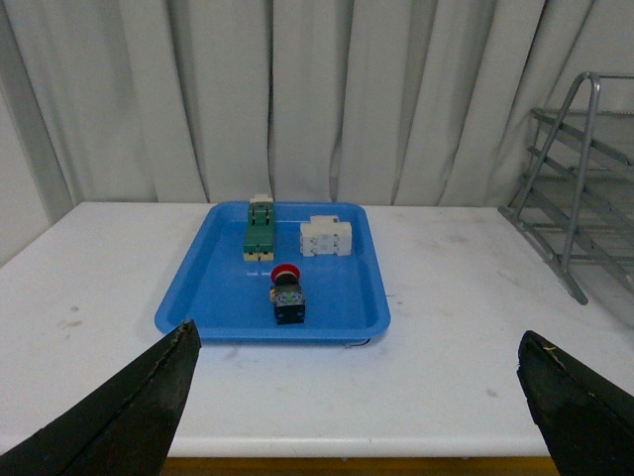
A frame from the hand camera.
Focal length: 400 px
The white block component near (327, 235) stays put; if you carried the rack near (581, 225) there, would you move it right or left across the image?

left

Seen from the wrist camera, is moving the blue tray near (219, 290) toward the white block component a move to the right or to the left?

right

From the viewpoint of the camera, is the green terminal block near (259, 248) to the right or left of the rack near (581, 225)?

left

